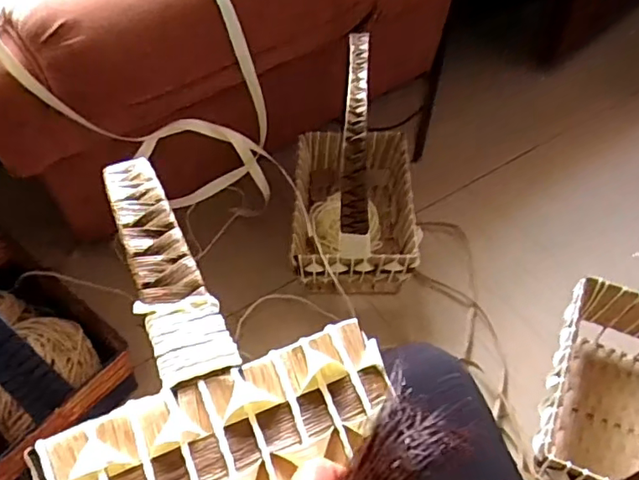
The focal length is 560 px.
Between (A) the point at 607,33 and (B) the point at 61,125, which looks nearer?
(B) the point at 61,125

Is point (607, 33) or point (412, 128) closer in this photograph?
point (412, 128)

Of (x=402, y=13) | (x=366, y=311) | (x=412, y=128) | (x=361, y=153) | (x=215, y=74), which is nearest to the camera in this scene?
(x=361, y=153)

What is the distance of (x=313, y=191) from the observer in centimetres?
132.7

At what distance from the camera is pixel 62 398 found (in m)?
0.838

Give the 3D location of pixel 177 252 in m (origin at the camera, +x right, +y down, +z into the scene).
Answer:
(-0.103, 0.009, 0.406)

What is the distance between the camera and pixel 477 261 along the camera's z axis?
3.956ft

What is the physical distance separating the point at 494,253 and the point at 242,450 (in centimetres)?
97.9

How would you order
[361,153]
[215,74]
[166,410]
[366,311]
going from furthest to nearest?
1. [366,311]
2. [215,74]
3. [361,153]
4. [166,410]

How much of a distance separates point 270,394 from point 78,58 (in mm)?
661

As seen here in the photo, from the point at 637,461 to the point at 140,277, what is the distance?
92.0 cm

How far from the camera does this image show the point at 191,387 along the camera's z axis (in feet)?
1.158

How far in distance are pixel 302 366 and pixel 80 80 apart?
0.669m

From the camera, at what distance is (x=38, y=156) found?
88.8cm

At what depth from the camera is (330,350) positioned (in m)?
0.378

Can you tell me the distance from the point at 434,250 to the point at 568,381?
40.0cm

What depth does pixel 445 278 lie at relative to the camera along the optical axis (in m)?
1.252

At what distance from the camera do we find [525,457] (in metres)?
0.913

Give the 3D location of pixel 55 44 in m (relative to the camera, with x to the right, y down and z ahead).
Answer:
(-0.370, -0.274, 0.789)

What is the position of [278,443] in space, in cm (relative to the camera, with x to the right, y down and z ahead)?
(-2.5, 12.3, 34.1)

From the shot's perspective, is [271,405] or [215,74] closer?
[271,405]

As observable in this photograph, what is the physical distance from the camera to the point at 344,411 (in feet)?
1.165

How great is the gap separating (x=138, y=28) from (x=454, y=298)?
2.462 ft
